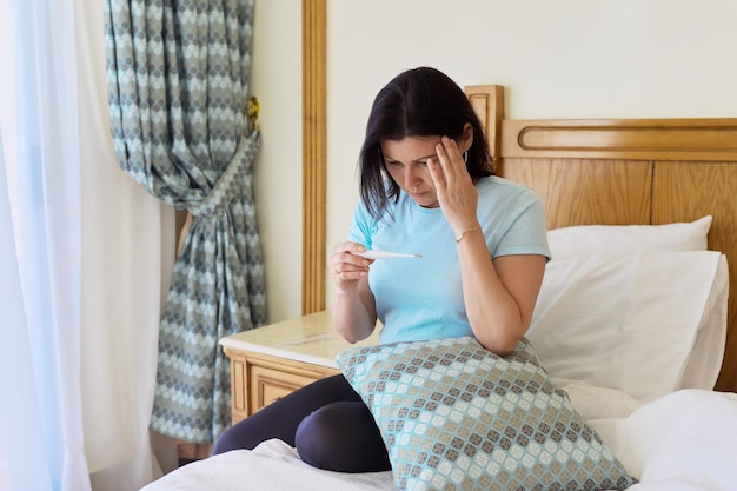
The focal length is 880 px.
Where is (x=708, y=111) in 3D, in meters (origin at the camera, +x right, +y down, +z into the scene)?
(0.80, -0.32, 2.08)

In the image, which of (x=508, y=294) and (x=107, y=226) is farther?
(x=107, y=226)

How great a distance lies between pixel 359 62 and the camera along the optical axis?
2.64 m

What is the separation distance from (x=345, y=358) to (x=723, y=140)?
1.06 m

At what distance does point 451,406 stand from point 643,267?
2.42ft

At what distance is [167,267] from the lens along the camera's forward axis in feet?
9.25

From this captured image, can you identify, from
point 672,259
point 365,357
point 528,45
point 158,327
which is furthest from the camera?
point 158,327

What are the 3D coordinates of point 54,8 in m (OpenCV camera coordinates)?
(-0.85, -0.64, 2.40)

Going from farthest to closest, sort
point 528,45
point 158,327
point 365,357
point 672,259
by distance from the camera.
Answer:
point 158,327
point 528,45
point 672,259
point 365,357

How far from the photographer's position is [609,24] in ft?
7.21

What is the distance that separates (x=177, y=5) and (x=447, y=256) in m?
1.36

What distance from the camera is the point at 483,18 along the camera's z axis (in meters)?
2.39

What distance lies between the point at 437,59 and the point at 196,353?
1145mm

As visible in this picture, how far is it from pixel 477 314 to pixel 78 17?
4.97ft

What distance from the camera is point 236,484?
1430 mm

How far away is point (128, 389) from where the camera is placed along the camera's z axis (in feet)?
8.89

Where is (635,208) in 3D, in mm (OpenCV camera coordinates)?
(659, -90, 2186)

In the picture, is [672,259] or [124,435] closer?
[672,259]

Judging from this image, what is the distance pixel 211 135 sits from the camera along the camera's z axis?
2752 mm

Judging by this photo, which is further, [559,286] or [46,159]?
[46,159]

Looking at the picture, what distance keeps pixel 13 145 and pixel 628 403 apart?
1687 millimetres

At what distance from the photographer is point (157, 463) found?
2791 millimetres

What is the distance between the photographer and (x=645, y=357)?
1898 mm
